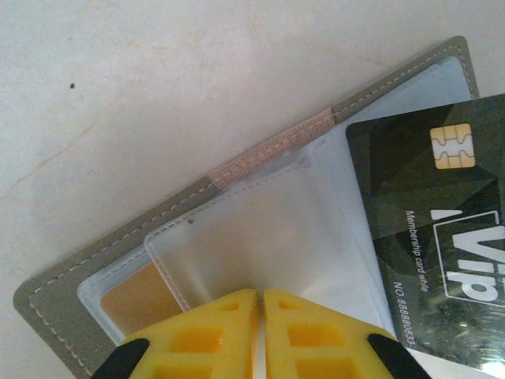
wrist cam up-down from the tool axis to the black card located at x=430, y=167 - Up: 42mm.
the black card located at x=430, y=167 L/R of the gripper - Right.
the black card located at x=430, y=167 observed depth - 81mm.
